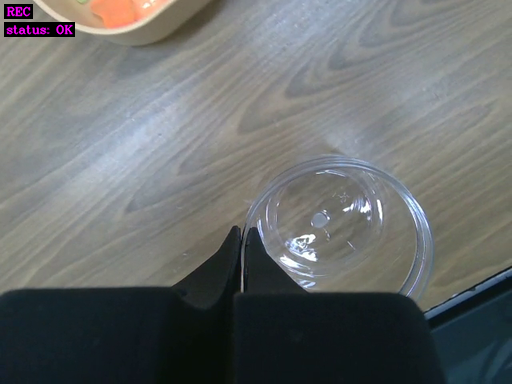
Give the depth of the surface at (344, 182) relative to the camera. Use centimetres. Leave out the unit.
19.9
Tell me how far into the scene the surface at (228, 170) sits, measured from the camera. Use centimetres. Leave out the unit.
19.8
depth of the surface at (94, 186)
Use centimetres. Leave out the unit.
19.9
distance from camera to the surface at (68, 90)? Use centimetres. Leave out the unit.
18.3
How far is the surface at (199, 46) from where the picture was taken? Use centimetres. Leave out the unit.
17.8
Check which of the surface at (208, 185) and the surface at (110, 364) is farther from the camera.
surface at (208, 185)
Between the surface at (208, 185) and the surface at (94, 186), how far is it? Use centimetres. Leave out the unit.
7.3
